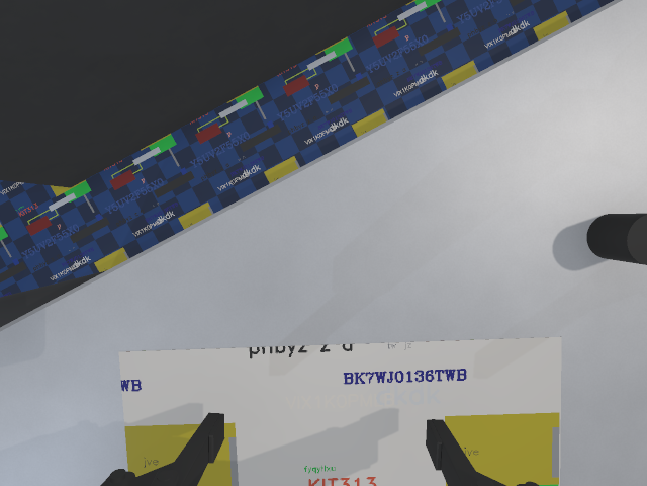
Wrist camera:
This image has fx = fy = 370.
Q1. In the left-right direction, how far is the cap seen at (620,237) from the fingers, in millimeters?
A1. right 121

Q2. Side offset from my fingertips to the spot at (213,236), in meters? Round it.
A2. left 0.05

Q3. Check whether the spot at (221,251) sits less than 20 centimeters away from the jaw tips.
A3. yes

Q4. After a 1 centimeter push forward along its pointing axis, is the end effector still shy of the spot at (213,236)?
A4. yes

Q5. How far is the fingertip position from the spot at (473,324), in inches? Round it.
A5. 3

